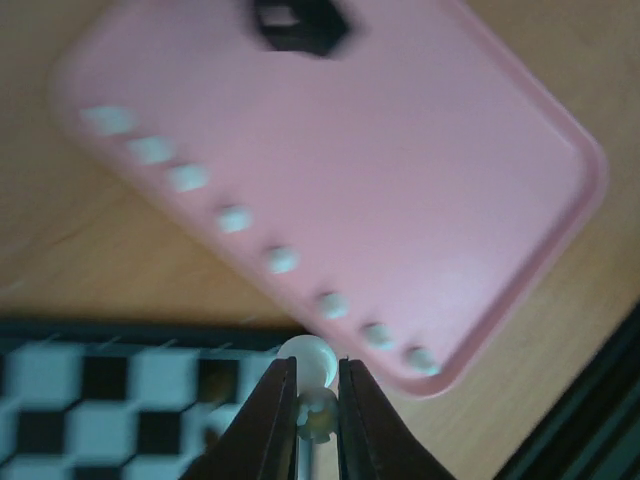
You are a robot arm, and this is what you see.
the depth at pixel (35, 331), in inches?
Around 8.6 inches.
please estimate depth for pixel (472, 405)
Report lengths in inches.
Around 10.7 inches.
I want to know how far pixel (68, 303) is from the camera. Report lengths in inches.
Around 9.2 inches.
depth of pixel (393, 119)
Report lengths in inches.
Around 10.2 inches.
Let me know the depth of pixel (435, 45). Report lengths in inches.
Around 10.3 inches.
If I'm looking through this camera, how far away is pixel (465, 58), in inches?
Around 10.4 inches.
